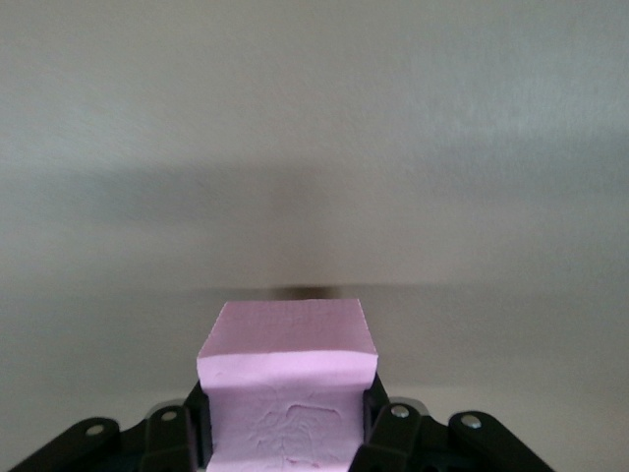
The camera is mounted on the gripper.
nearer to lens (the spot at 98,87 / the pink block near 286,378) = pink block near 286,378
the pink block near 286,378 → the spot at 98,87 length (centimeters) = 17.3
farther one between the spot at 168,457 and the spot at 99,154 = spot at 99,154
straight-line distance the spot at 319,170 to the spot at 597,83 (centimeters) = 14.1
